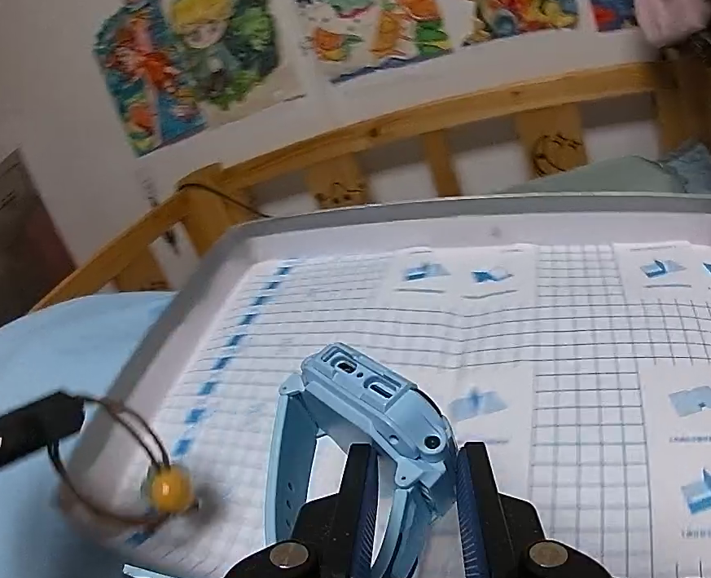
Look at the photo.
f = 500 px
From the camera's viewpoint, the closer of the surface at [465, 454] and the surface at [14, 297] is the surface at [465, 454].
The range from the camera to the surface at [647, 262] is 10.3 in.
Out of the surface at [599, 61] and the surface at [341, 413], the one further from the camera is the surface at [599, 61].
The distance from the camera to the surface at [183, 444] comes out to 10.4 in.
